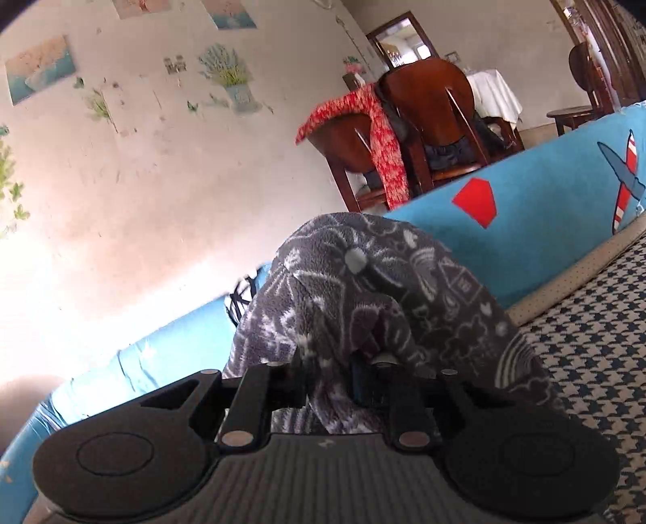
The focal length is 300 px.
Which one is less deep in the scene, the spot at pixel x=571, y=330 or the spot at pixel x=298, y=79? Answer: Pretty sure it's the spot at pixel x=571, y=330.
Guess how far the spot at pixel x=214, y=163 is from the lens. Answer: Depth: 112.1 centimeters.
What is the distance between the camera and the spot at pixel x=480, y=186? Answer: It's 33.4 centimeters away.
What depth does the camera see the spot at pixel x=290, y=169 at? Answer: The camera is 138.6 centimeters from the spot at pixel x=290, y=169.
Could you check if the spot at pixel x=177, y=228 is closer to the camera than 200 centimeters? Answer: yes
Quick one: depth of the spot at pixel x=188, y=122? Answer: The spot at pixel x=188, y=122 sits about 104.1 centimeters away.
